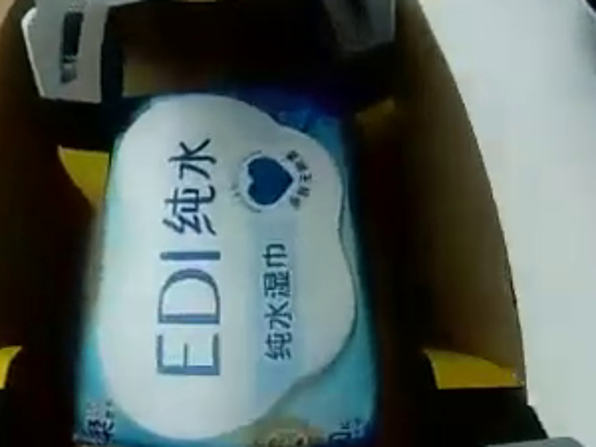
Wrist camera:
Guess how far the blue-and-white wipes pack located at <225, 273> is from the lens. That's 11.8 centimeters.
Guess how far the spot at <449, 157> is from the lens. That's 12.3 centimeters.
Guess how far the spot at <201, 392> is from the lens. That's 10.5 centimeters.
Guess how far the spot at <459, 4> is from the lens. That's 26.4 centimeters.
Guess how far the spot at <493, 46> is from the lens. That's 25.0 centimeters.
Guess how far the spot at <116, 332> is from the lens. That's 10.9 centimeters.
